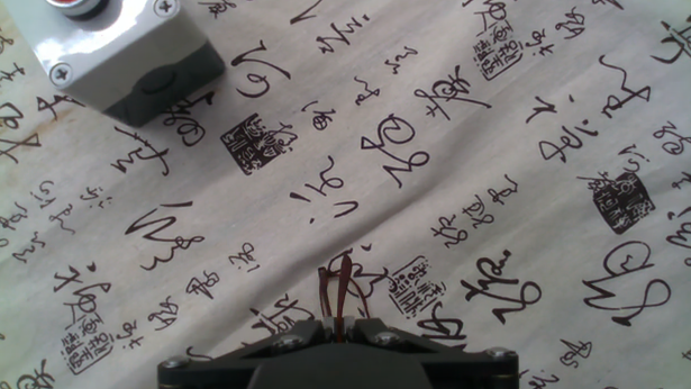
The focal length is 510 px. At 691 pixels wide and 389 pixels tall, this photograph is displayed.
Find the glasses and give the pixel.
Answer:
(344,272)

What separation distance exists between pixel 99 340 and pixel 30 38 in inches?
6.95

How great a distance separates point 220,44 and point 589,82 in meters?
0.235

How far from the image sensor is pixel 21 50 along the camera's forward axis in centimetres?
33.2

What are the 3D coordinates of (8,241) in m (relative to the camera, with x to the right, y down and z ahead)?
(-0.210, 0.029, 0.319)

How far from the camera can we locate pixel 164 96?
306mm

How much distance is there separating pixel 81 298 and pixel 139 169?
8.6 cm

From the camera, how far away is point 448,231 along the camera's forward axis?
310 millimetres

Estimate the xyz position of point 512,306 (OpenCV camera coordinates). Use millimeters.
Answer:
(100, 67, 306)

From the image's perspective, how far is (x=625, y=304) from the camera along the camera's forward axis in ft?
0.999

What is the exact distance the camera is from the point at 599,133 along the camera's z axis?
0.314m

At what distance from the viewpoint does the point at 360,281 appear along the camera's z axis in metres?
0.311

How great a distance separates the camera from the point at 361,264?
0.312 meters

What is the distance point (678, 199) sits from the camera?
1.014 feet

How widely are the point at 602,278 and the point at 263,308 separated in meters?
0.205
